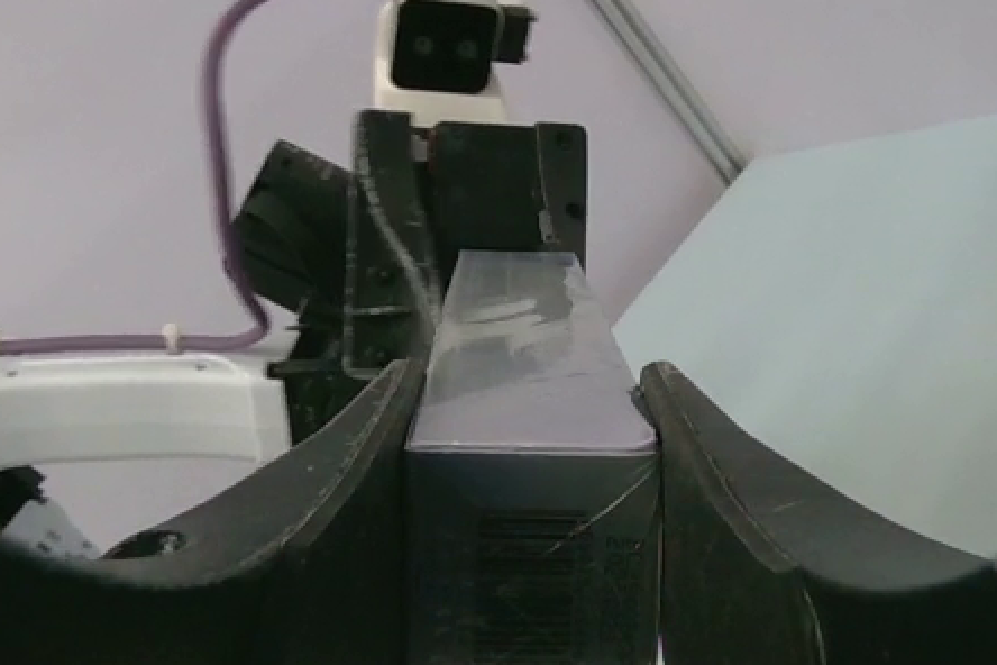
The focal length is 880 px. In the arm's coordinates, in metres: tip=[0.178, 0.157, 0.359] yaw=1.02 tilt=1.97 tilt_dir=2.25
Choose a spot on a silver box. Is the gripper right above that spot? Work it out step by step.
Silver box: pixel (535, 484)
Where the gripper would land: (535, 373)
Error right in the image ≈ 0.004 m
Error up in the image ≈ -0.039 m
Image right, in the arm's axes = (cos(yaw), sin(yaw)) = (cos(1.02), sin(1.02)) = (0.523, 0.852)
Image up, in the arm's axes = (-sin(yaw), cos(yaw)) = (-0.852, 0.523)
Move = error right × image right + error up × image up = 0.004 × (0.523, 0.852) + (-0.039) × (-0.852, 0.523) = (0.035, -0.017) m
Target = tip + move = (0.178, 0.157) + (0.035, -0.017) = (0.213, 0.140) m
Distance to move = √(0.035² + (-0.017)²) = 0.039 m
Lined up (within 0.02 m)? 0.039 ≥ 0.02, so no
